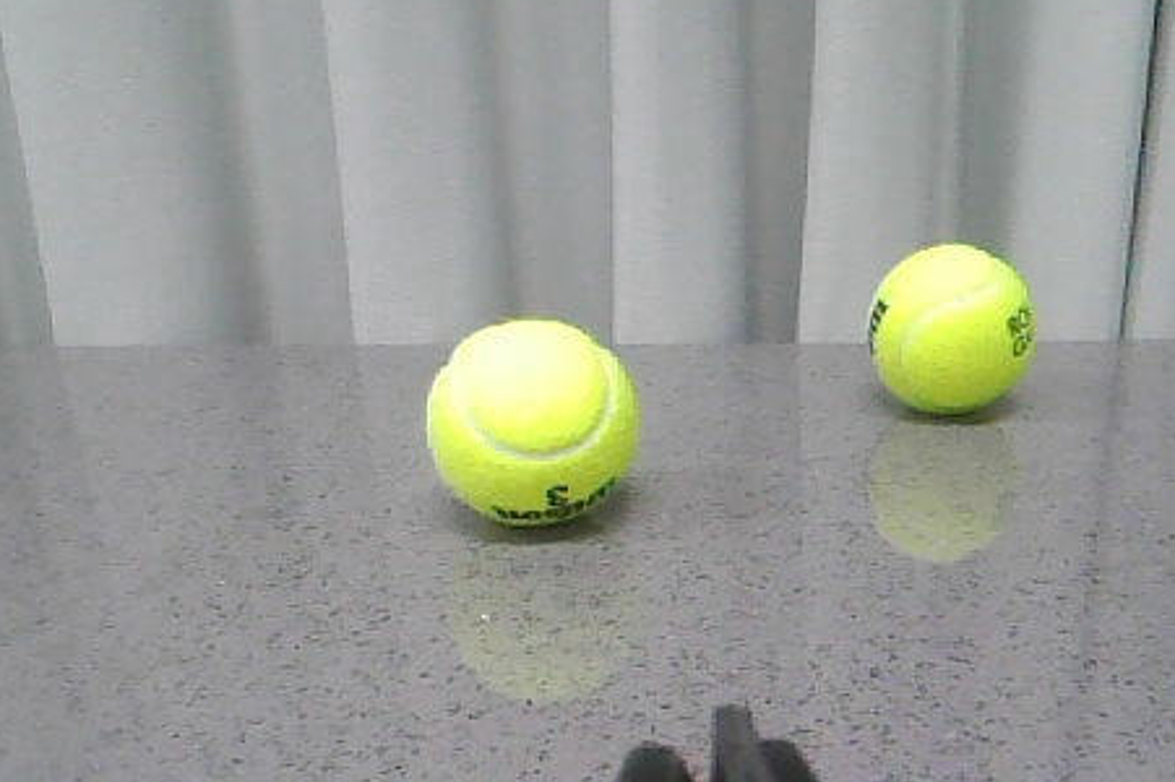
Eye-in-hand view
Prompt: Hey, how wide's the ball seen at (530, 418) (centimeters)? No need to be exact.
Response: Roughly 7 cm.

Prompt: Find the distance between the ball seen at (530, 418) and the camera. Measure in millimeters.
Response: Around 399 mm.

